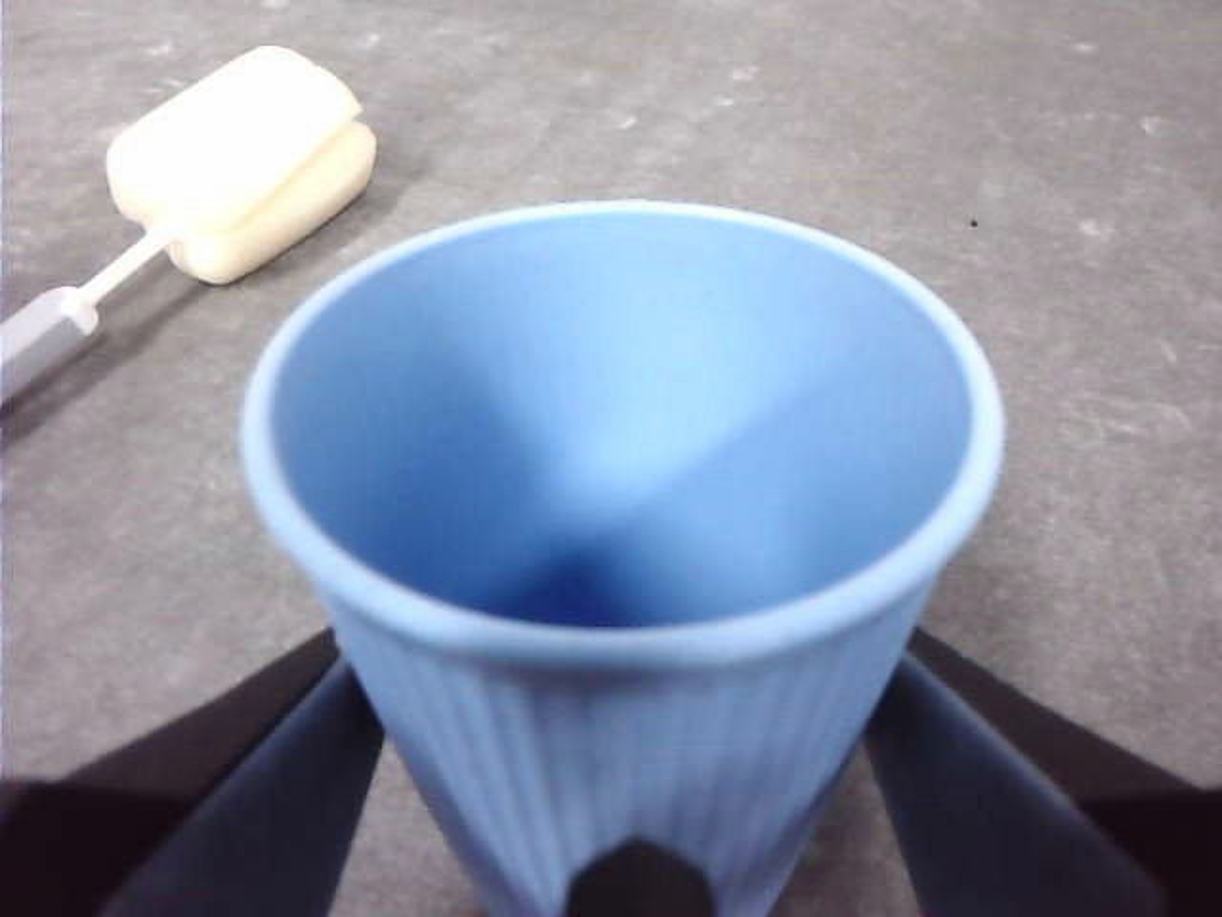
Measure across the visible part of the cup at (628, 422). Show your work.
True size ≈ 7.7 cm
Opposite edges: (428, 796), (741, 212)
Size in the image = √((741 − 428)² + (796 − 212)²) = 663 px
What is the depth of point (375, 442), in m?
0.10
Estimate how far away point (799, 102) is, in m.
0.36
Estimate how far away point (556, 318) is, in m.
0.12
